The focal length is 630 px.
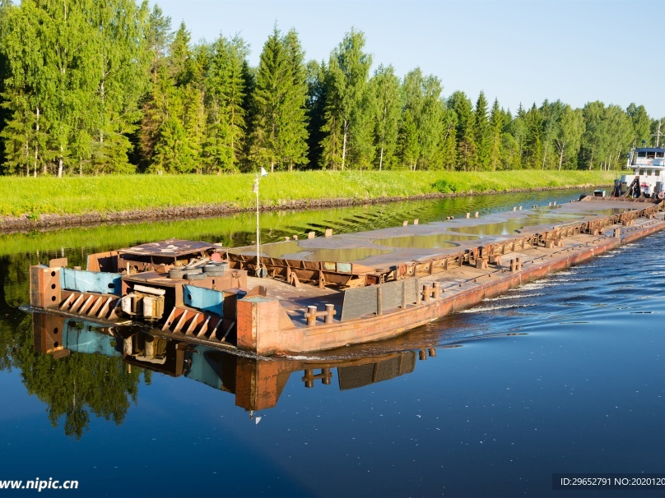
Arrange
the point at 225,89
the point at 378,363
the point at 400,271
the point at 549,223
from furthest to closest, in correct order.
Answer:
the point at 225,89 → the point at 549,223 → the point at 400,271 → the point at 378,363

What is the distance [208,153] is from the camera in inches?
2581

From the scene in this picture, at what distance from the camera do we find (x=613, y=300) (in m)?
25.7

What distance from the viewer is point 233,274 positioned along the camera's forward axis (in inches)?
814

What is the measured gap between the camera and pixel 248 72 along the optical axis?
254 ft

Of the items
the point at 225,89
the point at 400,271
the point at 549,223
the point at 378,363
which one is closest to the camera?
the point at 378,363

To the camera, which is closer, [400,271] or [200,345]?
[200,345]

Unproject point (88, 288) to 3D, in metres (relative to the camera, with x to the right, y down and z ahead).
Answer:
(-8.56, 1.37, 21.94)

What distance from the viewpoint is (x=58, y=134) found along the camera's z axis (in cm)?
4958

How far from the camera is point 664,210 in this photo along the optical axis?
57165 mm

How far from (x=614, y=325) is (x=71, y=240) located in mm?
30642

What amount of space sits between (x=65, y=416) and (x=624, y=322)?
18.4 m

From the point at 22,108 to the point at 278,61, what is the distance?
2917 cm

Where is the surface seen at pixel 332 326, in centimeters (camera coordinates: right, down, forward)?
(1, 221, 1781)

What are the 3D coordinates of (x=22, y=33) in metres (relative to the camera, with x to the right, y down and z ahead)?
(-24.03, -16.75, 48.44)

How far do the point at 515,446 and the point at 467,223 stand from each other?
97.3ft

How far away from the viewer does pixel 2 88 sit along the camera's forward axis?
185 feet

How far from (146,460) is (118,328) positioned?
9.10 meters

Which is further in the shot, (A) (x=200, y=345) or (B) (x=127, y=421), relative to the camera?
(A) (x=200, y=345)

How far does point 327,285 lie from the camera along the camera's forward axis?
2277 centimetres

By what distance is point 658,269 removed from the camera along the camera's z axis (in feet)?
106

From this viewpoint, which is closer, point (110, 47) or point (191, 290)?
point (191, 290)

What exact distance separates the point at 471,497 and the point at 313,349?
727cm
